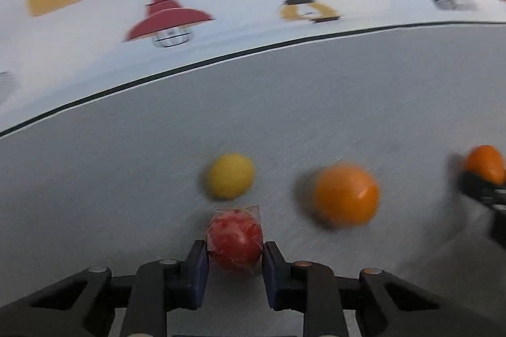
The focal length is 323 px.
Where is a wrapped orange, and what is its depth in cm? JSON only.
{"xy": [346, 193], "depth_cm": 16.6}
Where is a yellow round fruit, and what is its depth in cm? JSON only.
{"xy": [230, 176], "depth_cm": 18.0}
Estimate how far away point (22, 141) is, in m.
0.205
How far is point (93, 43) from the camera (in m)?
0.251
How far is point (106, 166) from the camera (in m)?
0.199
